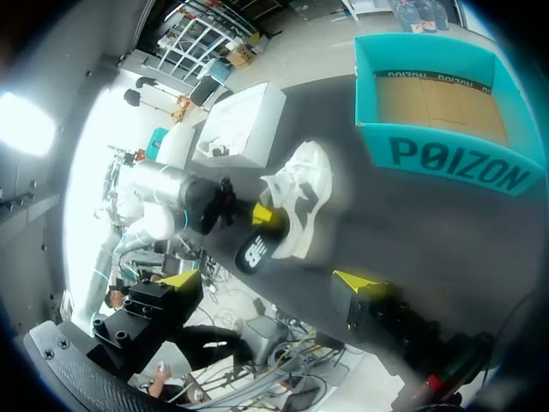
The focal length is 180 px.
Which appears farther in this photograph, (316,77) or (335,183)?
(316,77)

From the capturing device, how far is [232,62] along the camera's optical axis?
7.890 ft

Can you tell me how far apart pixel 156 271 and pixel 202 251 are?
869 millimetres

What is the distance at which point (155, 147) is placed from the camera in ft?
4.795

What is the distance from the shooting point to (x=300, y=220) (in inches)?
14.66

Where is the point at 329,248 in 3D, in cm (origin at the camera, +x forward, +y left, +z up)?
(38.0, -13.5, -9.2)

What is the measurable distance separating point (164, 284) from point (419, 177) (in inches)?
16.56

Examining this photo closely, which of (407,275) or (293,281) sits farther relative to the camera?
(293,281)

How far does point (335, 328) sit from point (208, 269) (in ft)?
6.233

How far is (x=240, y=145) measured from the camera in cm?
57.9

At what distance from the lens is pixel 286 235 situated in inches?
14.39

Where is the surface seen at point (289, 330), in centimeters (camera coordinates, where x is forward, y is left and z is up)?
(103.7, -14.2, -85.5)

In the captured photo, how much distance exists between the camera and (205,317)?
187.0 centimetres

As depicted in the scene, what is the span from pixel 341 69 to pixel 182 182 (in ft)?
6.005

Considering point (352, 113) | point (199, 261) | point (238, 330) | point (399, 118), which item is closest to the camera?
point (399, 118)

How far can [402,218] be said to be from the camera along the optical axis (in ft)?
0.939

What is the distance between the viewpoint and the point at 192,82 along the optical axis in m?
3.628

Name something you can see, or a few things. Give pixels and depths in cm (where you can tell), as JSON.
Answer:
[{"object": "teal shoebox", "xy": [437, 146]}, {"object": "insole", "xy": [255, 249], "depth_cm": 33.4}, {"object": "shoe", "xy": [304, 193], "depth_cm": 37.7}]
